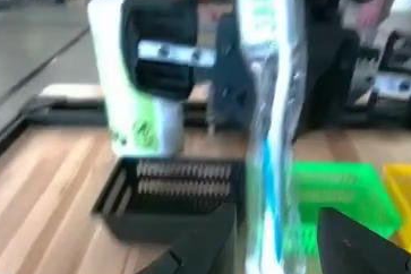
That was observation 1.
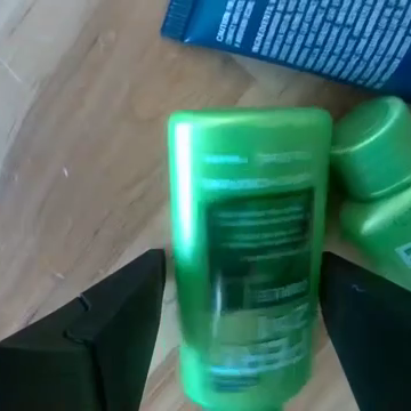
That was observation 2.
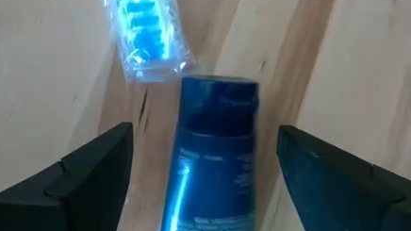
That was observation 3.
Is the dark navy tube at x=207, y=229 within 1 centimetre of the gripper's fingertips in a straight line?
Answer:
no
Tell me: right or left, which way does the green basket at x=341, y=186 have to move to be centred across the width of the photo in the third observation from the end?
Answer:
left
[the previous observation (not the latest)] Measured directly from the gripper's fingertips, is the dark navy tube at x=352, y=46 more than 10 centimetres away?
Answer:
no
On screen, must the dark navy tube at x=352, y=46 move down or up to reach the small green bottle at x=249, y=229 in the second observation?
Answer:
down
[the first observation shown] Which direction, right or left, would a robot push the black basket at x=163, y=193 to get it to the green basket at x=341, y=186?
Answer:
right
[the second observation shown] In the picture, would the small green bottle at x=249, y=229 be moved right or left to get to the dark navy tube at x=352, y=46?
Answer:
right
